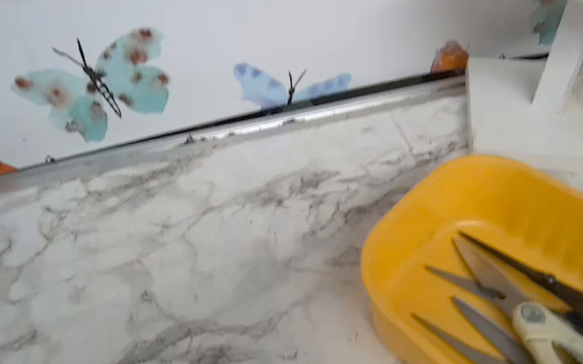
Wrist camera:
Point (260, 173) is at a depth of 428 millimetres.
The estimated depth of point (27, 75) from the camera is 426 millimetres.
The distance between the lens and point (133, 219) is 405 millimetres.
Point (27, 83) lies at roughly 431 millimetres from the camera.
